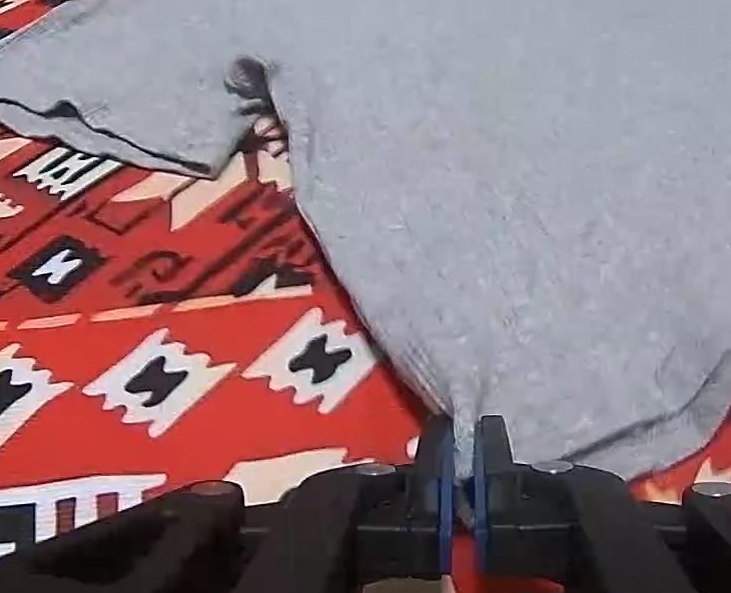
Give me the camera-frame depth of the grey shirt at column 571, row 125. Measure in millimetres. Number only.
274
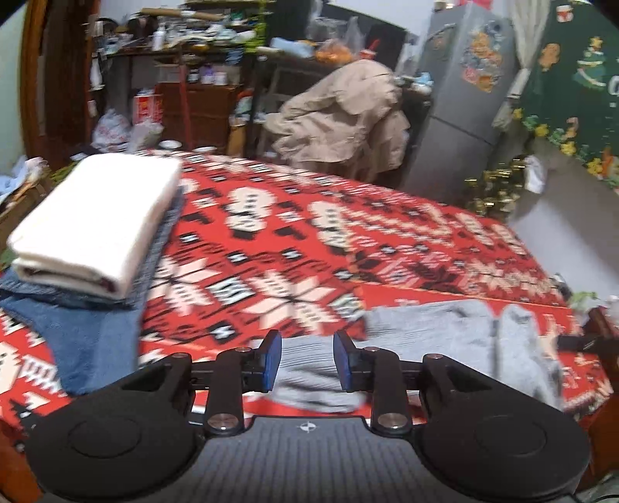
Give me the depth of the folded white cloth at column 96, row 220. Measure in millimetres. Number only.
216
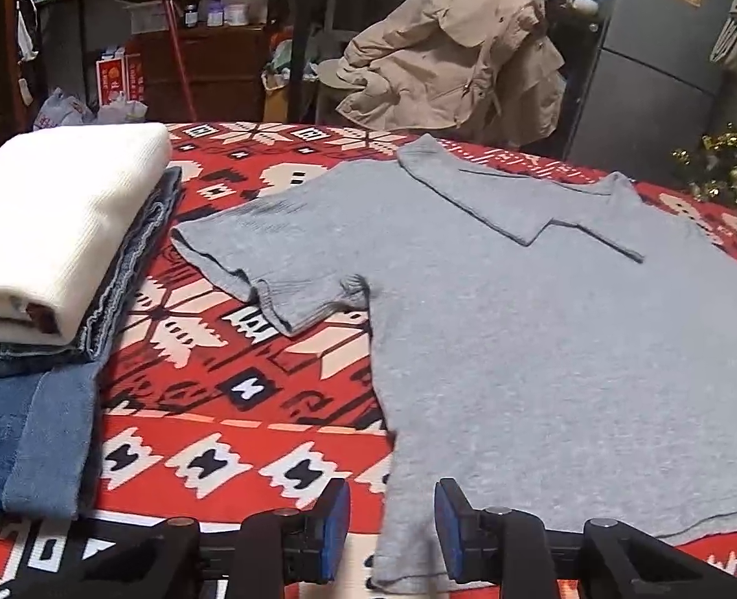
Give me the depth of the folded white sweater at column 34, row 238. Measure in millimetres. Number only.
208
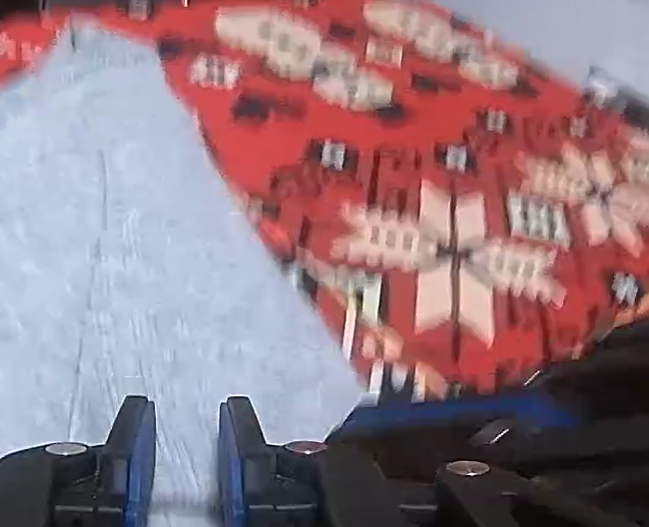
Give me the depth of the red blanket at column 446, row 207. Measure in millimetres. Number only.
323
